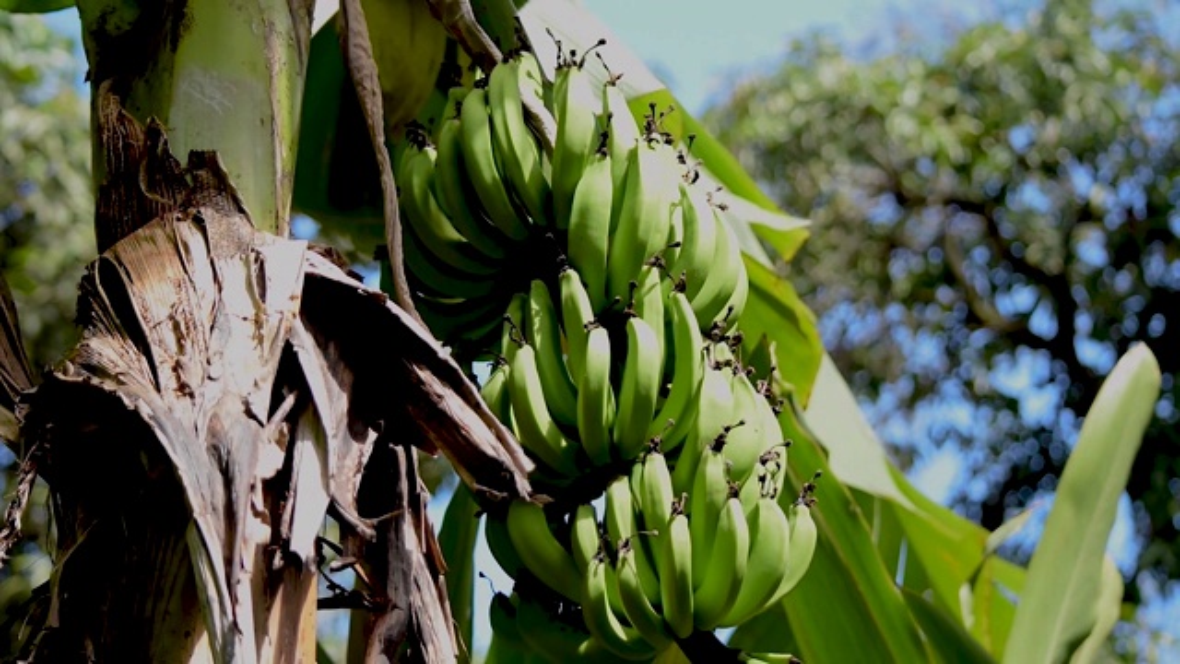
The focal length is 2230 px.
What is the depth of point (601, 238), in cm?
176.4
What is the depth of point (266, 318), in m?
1.585
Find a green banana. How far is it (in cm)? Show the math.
Pixel: (572, 135)
Endpoints: (566, 227), (583, 56)
Size in the image = sqrt((583 - 566)**2 + (227 - 56)**2) = 172 px
Actual size ~ 14.0 cm
Depth = focal length * actual size / size in the image = 2230 * 14.0 / 172 = 181.5 cm
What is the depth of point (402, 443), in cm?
164.3
